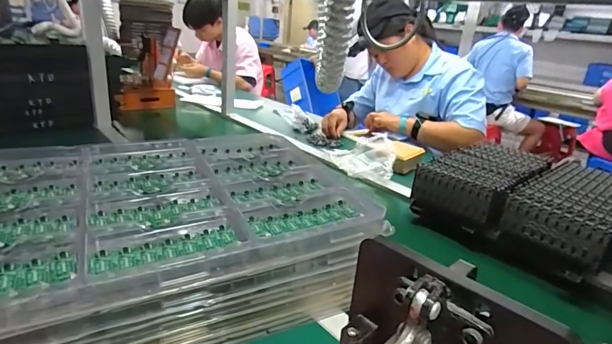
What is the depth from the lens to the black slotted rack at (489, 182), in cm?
87.3
